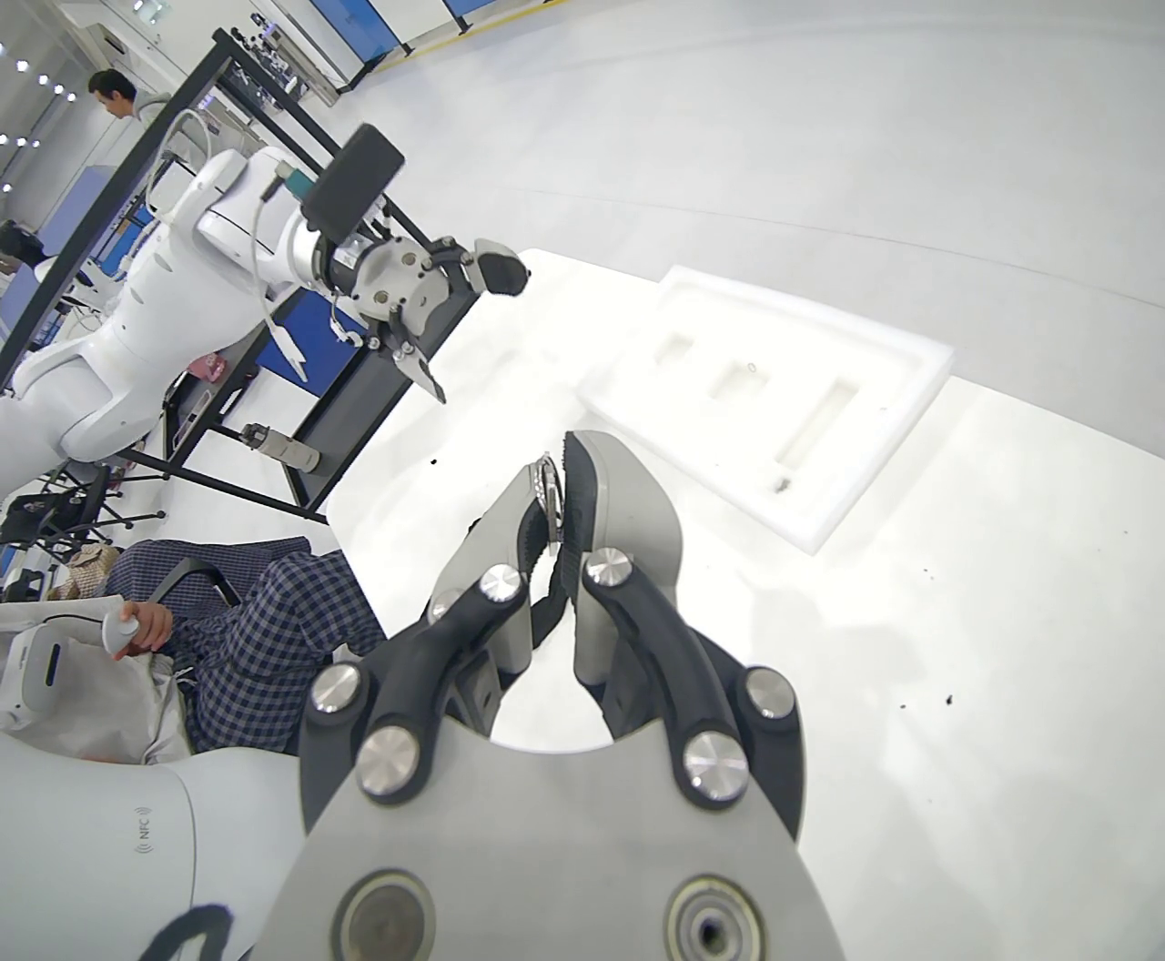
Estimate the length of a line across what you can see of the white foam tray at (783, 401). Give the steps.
Actual span ≈ 21.1 cm
Opposite edges: (698, 480), (815, 303)
Span in pixels = √((815 - 698)² + (480 - 303)²) = 212 px
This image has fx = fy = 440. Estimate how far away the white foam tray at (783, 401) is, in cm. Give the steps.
Distance from the camera = focal length × actual span / span in pixels = 440 × 21.1 / 212 = 43.8 cm
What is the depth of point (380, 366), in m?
1.300
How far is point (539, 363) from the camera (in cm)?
63.9
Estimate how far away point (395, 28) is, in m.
4.142
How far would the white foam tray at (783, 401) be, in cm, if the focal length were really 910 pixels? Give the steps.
Distance from the camera = focal length × actual span / span in pixels = 910 × 21.1 / 212 = 90.6 cm
